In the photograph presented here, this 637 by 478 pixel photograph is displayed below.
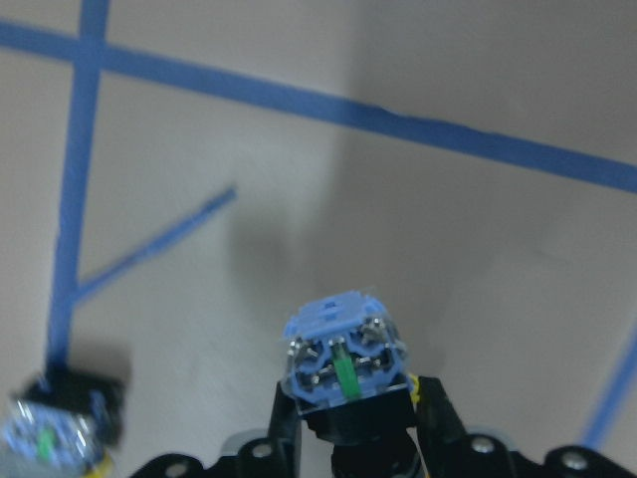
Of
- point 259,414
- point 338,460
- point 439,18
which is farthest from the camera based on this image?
point 259,414

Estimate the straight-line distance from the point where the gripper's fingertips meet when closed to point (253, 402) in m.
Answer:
0.062

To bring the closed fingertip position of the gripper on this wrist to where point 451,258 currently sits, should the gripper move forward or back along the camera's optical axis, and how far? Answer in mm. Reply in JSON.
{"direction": "forward", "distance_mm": 26}

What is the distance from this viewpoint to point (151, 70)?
6.61 inches

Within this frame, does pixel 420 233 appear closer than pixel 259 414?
Yes

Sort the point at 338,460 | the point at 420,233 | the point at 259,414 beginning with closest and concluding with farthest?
1. the point at 338,460
2. the point at 420,233
3. the point at 259,414

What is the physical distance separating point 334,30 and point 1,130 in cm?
13.0

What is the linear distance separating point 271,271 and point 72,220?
8.1 cm

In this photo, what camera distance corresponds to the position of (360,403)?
0.427 feet

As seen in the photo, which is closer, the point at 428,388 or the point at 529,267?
the point at 428,388

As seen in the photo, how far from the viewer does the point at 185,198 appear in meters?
0.179

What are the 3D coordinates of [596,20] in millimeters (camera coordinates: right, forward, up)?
(98, 163, 78)

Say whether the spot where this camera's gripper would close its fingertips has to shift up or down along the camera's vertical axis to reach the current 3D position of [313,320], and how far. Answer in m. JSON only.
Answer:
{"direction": "up", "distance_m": 0.035}

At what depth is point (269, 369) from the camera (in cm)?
19.9

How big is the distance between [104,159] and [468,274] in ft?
0.492

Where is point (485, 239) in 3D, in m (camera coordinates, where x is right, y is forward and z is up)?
(0.065, 0.184, 0.001)

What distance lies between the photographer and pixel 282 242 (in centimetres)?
18.3

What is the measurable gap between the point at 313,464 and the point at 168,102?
168 mm

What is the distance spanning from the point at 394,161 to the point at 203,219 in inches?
3.04

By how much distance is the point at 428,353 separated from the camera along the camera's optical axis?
0.647ft

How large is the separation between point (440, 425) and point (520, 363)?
0.297 ft

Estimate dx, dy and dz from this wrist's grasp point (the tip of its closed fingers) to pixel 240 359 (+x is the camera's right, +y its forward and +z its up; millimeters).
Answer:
(-47, 37, 7)

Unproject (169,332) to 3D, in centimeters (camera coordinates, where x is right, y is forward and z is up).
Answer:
(-6.4, 19.4, -3.8)

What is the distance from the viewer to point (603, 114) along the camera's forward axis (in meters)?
0.170

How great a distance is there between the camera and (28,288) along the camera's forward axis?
0.190 m

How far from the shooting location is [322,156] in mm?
175

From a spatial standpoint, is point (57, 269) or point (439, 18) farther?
point (57, 269)
